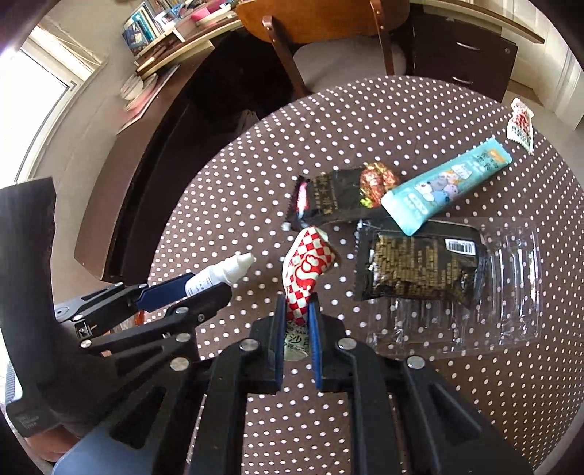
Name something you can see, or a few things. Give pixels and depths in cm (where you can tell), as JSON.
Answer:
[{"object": "clear plastic tray", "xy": [511, 285]}, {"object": "small white-and-red sachet", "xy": [520, 126]}, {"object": "black snack wrapper", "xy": [329, 201], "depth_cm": 16.2}, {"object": "red-and-white checkered wrapper", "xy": [308, 263], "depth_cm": 11.8}, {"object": "teal tube-shaped sachet", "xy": [445, 186], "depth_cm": 12.5}, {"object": "black seaweed packet", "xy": [416, 267], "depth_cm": 11.9}]

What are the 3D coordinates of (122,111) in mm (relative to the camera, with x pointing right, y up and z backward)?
(-753, 588, -645)

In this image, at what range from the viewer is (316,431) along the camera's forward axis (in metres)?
0.130

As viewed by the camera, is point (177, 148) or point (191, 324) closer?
point (191, 324)

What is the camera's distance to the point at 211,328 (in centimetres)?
18.2

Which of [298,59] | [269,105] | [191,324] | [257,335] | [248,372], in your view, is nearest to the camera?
[248,372]

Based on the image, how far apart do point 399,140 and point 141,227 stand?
598 mm

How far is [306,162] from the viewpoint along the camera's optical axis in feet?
0.639

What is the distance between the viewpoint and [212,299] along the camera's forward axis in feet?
0.461

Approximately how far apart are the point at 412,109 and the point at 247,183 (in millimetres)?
184

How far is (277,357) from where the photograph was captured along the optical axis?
0.076m

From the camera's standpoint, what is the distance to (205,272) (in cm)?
16.3

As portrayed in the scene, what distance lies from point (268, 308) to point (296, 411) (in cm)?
8.8

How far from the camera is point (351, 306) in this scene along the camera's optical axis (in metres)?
0.151

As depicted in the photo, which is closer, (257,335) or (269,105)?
(257,335)

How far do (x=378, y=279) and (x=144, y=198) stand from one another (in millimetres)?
597

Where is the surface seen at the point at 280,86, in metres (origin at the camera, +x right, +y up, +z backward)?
(-0.077, 0.933, -1.081)

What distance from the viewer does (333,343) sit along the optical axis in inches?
3.15
